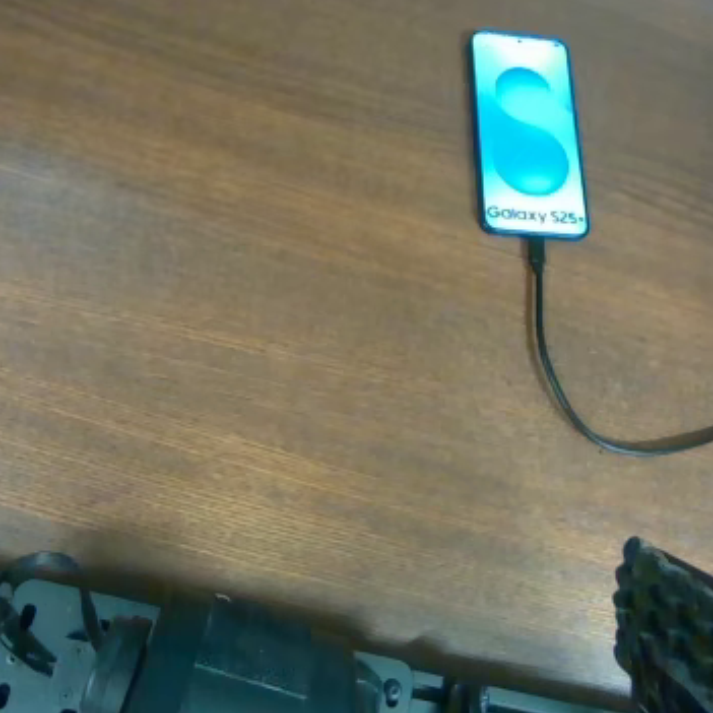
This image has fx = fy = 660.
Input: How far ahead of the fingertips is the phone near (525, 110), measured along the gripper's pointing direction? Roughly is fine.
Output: Approx. 42 centimeters.
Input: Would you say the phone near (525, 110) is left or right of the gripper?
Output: Right.
